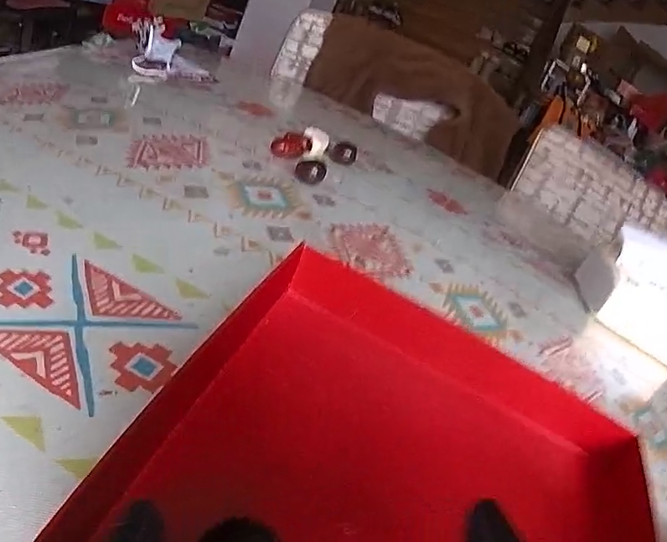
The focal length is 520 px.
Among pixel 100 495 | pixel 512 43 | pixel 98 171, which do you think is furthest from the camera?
pixel 512 43

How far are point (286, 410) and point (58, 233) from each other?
169 mm

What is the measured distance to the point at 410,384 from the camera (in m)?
0.268

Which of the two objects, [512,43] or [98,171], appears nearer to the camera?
[98,171]

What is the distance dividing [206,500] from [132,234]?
17.9 centimetres

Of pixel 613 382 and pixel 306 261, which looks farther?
pixel 613 382

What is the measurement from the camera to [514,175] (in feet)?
3.156

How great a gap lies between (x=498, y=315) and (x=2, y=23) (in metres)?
3.372

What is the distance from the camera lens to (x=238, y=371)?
228 mm

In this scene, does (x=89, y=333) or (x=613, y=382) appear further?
(x=613, y=382)

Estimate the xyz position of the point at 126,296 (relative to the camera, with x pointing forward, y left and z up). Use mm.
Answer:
(246, 104, -10)

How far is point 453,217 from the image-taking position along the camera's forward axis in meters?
0.531

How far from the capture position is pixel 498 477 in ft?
0.771

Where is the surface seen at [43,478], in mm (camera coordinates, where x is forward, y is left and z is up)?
(150, 103, -69)

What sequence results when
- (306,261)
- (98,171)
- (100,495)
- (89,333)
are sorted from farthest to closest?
(98,171)
(306,261)
(89,333)
(100,495)

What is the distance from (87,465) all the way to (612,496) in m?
0.275

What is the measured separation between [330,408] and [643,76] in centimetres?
510.9

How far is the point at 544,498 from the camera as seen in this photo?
9.20 inches

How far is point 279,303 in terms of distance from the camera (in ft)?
0.922

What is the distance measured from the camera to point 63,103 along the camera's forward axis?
1.410 feet

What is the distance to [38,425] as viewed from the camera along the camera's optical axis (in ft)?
0.548

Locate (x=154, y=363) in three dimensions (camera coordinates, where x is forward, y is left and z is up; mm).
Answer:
(217, 80, -39)

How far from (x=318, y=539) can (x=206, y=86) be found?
57.1cm
